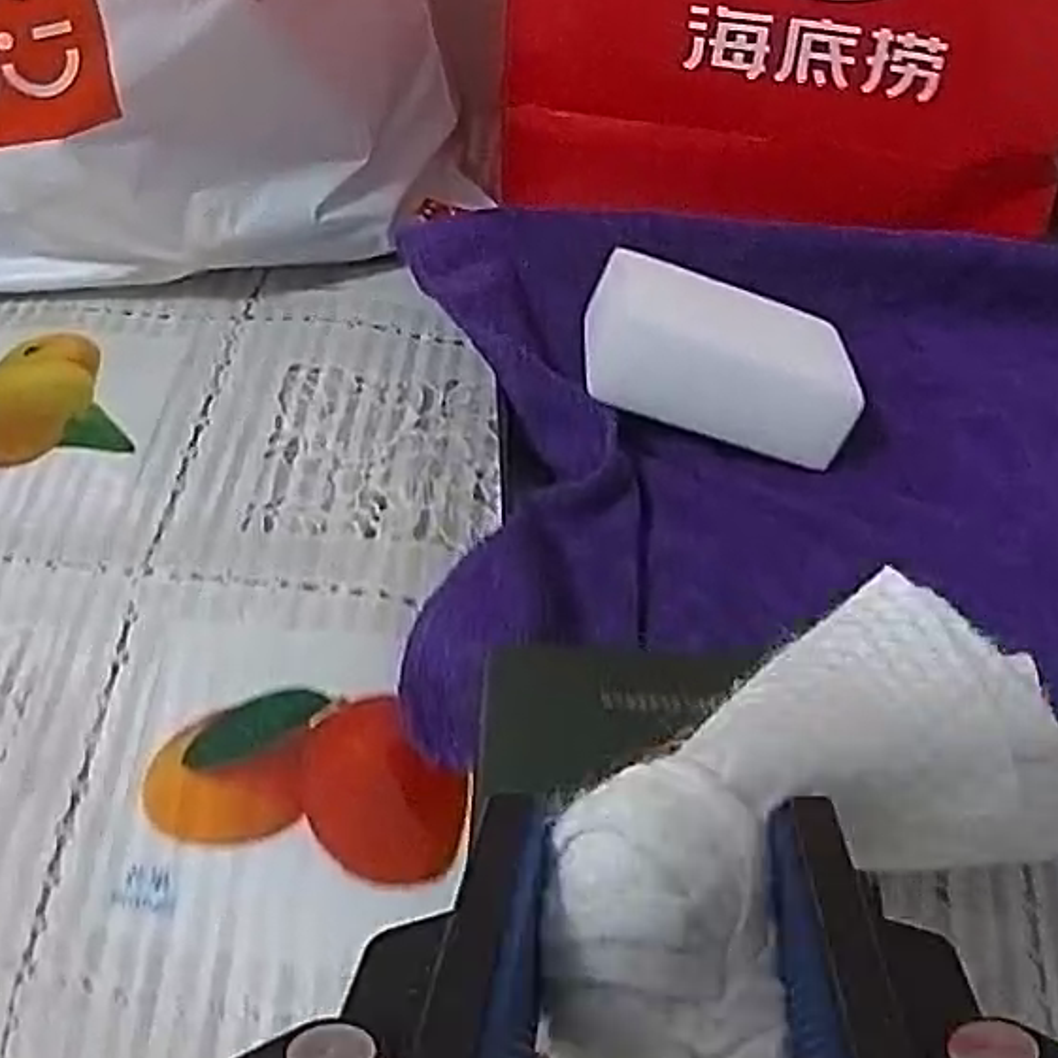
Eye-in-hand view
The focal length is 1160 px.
**To find the white sponge block at (677, 346) in the image after spotting the white tissue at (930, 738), should I look right or left?**
left

**If the white tissue and the white sponge block at (677, 346) traded places, would the white sponge block at (677, 346) then be on the left or right of the white tissue in the photo?**
right

**If you ran a tape measure from the lens to each object, which of the white tissue or the white sponge block at (677, 346) would give the larger reading?**
the white sponge block

**Panning which way, right or left, would be a mistake if you want the purple towel at (1013, 363) centred in the shot?**
left

**Flicking between left and right images of a stereo camera here, which would appear to jump more: the white tissue or the white sponge block at (677, 346)?**
the white tissue

